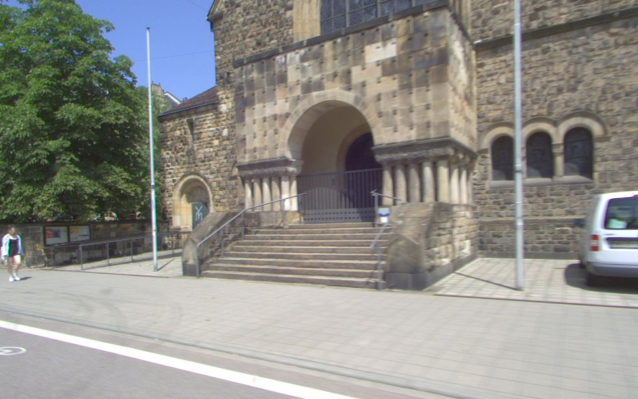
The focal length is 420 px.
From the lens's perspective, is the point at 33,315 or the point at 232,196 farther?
the point at 232,196

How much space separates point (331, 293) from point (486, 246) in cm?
720

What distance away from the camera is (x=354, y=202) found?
15892 mm

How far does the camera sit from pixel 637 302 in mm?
7008

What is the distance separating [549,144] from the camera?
525 inches

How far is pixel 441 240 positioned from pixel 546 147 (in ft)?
19.6

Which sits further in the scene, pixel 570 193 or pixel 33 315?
pixel 570 193

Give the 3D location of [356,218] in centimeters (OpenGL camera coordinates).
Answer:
(119, -60, -1336)

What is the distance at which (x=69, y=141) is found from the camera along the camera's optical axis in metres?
17.0

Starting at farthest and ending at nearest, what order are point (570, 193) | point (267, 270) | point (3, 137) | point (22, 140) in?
1. point (3, 137)
2. point (22, 140)
3. point (570, 193)
4. point (267, 270)

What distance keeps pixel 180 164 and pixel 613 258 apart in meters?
18.8

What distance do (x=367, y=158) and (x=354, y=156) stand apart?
3.04 ft

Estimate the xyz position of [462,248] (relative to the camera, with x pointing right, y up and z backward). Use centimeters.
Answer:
(405, -134, -1180)

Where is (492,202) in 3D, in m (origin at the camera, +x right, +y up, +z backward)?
(5.68, -0.10, -13.82)

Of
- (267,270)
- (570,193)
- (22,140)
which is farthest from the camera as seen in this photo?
(22,140)

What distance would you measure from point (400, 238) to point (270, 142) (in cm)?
660

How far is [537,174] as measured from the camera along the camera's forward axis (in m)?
13.5

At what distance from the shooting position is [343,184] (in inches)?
538

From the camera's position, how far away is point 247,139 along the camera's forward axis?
14573 mm

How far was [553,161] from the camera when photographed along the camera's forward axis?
13.2 metres

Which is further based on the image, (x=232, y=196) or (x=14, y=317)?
(x=232, y=196)

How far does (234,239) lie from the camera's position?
43.3 ft

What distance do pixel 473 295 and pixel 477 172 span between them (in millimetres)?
6919
